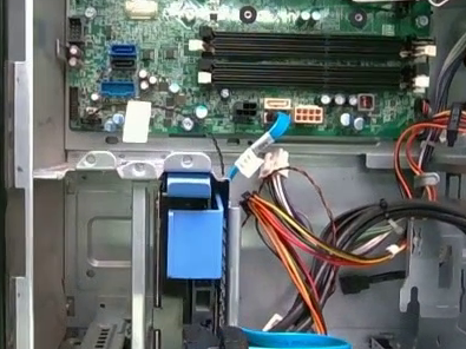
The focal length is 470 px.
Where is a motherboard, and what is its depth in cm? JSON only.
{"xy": [215, 14], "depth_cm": 31.4}
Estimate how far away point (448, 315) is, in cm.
28.4
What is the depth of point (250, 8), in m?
0.32
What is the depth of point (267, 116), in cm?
31.3
